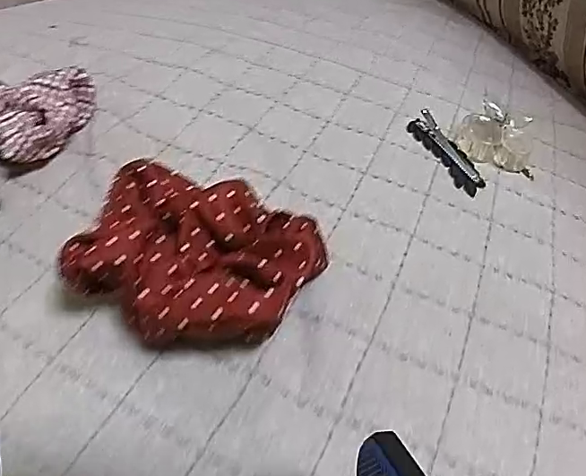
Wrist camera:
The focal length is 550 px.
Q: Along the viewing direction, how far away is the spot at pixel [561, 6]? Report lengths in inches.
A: 14.5in.
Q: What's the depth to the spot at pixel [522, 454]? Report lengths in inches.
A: 6.5in.
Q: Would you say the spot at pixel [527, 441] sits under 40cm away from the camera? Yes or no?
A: Yes.
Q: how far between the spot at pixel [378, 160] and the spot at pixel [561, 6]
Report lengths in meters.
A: 0.235m.
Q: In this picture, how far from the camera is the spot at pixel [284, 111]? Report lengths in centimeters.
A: 31.9cm.
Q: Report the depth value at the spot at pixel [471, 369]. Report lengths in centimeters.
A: 19.1cm.
